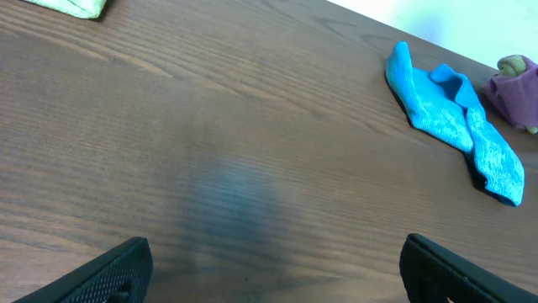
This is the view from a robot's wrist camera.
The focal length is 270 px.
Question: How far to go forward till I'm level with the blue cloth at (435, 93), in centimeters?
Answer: 36.2 centimeters

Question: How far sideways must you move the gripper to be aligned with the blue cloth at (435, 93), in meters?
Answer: Right 0.265 meters

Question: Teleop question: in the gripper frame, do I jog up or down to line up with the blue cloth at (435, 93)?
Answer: Down

